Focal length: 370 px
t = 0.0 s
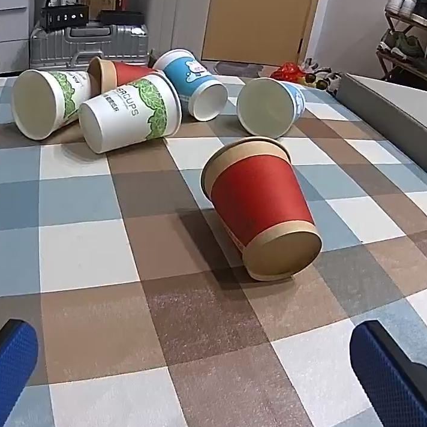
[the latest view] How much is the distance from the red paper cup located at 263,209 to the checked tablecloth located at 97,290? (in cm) ~11.2 centimeters
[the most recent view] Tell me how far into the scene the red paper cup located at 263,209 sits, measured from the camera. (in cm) The depth is 22.3 centimeters.
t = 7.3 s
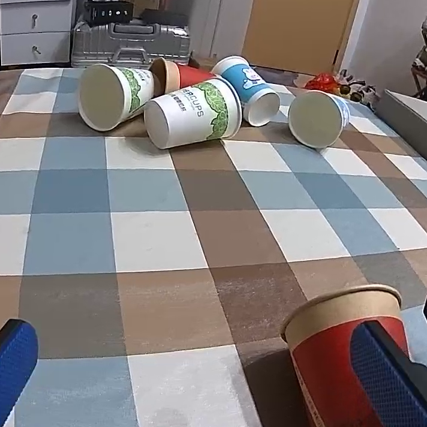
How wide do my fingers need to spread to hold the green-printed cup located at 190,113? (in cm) Around 5.6 centimeters, I'd say.
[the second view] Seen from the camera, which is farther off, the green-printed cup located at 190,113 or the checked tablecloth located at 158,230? The green-printed cup, it's more distant.
